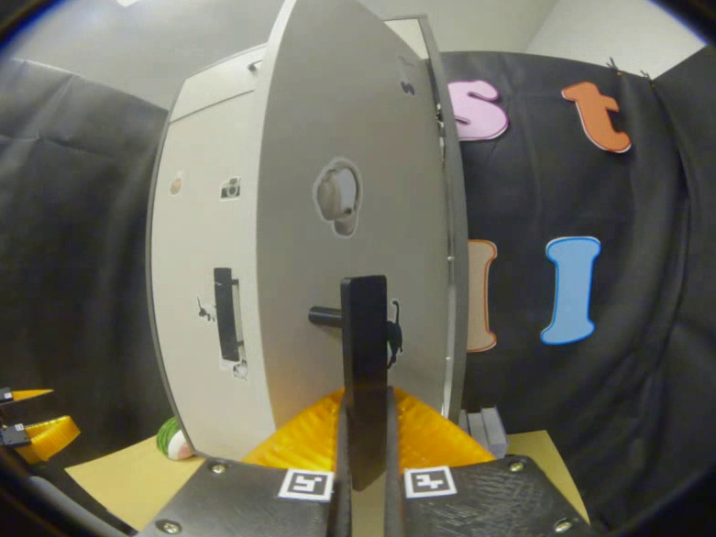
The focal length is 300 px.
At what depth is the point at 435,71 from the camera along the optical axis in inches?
12.37

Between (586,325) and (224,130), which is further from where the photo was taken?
(586,325)

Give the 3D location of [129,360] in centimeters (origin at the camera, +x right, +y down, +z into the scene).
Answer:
(-78.4, 35.5, 73.2)

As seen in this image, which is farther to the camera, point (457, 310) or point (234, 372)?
point (234, 372)

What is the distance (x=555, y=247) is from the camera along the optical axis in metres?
0.58

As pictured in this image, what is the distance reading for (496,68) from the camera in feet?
1.88

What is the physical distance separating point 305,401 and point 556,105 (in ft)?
2.86

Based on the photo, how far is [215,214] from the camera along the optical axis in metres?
0.40

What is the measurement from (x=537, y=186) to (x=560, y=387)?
60.7 centimetres

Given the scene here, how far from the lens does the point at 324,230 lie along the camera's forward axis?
16.6 centimetres

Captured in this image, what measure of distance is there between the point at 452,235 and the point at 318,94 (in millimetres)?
221

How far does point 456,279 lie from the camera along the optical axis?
12.27 inches

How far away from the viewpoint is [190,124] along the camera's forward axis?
1.394ft

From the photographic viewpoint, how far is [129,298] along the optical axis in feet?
2.53

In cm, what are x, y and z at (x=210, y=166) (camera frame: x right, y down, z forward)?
(-23.9, -18.6, 40.6)

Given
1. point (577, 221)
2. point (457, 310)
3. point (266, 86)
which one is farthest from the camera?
point (577, 221)

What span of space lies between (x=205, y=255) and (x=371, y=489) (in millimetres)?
409

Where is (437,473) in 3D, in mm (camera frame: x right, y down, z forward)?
(23, 70, 66)

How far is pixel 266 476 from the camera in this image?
0.06 m

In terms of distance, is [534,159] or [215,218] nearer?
[215,218]

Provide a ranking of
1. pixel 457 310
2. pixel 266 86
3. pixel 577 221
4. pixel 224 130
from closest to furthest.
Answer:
1. pixel 266 86
2. pixel 457 310
3. pixel 224 130
4. pixel 577 221

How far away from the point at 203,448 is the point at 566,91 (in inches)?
52.16

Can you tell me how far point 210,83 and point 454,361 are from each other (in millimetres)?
683
